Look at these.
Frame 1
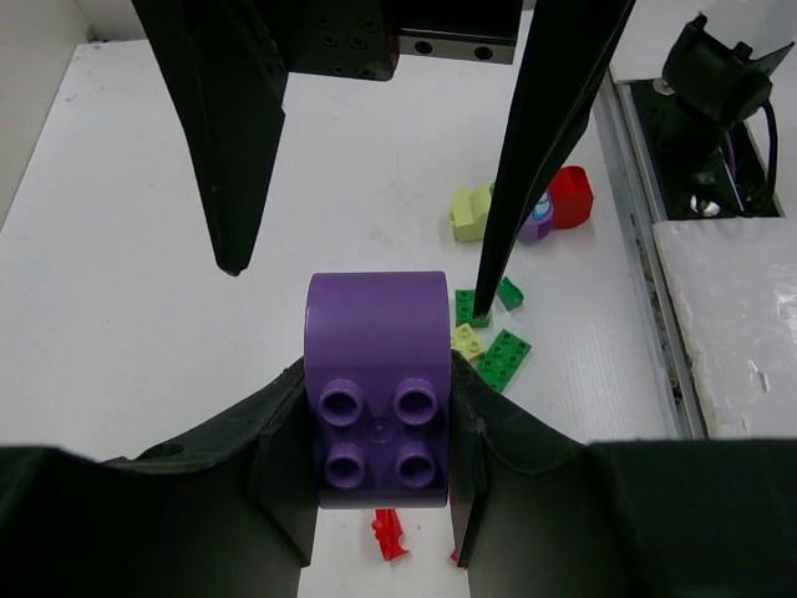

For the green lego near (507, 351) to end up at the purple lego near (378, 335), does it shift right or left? left
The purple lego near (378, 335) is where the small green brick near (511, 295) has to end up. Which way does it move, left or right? left
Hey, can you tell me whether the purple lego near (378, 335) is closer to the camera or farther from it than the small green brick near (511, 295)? closer
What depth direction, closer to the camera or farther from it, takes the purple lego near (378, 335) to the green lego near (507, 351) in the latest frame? farther
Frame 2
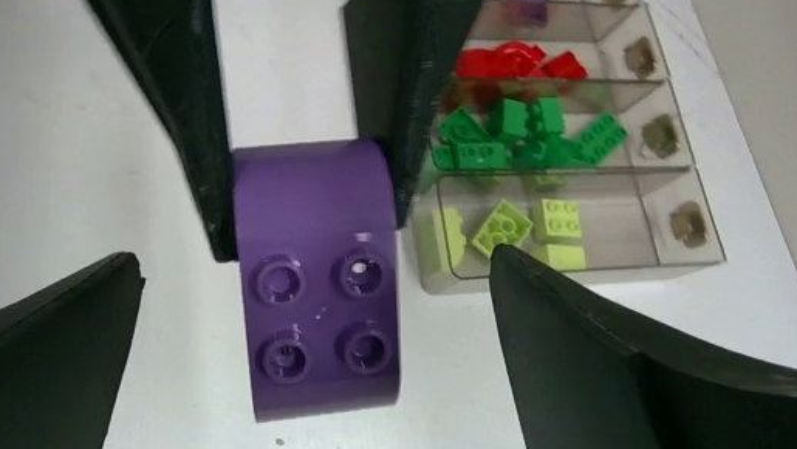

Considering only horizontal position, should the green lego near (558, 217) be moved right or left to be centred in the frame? left
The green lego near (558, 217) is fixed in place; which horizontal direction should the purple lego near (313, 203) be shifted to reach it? right
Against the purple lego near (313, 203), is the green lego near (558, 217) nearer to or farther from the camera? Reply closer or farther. farther
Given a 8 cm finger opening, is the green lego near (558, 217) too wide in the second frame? no
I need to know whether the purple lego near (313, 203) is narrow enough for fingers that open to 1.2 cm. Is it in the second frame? no
